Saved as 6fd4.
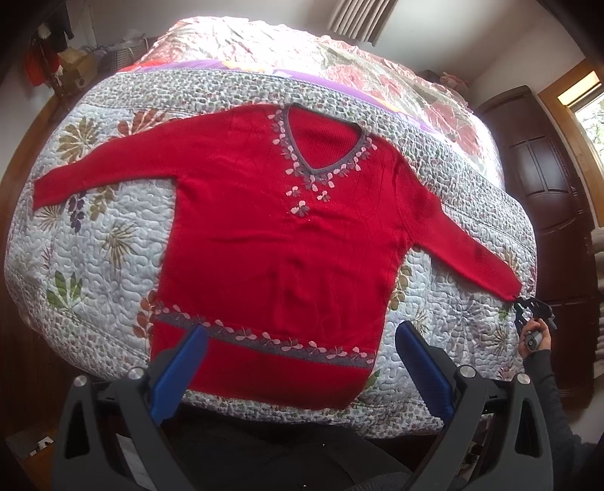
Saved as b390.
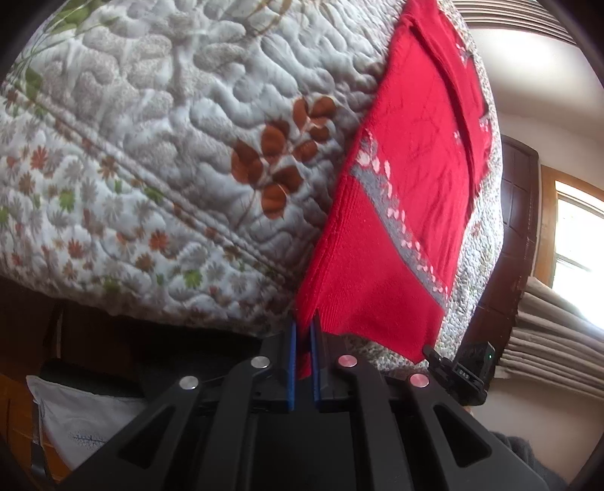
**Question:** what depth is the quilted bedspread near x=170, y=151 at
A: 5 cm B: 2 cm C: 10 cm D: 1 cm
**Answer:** C

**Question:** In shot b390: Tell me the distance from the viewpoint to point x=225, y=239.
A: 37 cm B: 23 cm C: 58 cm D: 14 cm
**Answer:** D

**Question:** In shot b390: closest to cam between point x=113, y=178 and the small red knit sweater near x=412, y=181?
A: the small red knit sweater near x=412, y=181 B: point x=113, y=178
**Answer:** B

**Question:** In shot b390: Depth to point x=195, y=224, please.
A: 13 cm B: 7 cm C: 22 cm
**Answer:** A

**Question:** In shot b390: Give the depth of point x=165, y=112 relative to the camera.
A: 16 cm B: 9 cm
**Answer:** B

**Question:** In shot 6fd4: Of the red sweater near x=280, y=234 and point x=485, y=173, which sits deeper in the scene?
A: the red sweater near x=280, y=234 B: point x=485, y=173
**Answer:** B

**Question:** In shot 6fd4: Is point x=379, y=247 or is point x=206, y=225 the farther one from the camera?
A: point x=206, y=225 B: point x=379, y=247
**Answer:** B

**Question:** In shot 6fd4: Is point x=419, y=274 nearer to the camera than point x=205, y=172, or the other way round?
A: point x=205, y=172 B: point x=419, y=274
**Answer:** A

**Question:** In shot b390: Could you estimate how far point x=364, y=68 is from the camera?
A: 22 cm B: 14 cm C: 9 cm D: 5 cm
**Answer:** B

